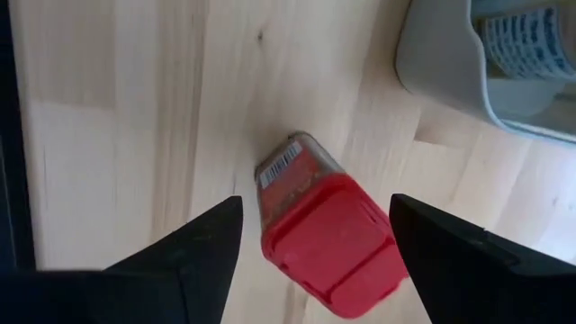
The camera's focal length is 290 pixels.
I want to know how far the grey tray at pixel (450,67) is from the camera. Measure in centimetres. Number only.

12.4

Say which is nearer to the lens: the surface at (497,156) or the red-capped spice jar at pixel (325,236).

red-capped spice jar at pixel (325,236)

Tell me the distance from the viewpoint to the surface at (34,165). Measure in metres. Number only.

0.169

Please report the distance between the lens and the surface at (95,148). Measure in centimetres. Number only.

17.0

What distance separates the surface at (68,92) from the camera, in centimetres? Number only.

15.8

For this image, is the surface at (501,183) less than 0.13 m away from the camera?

No

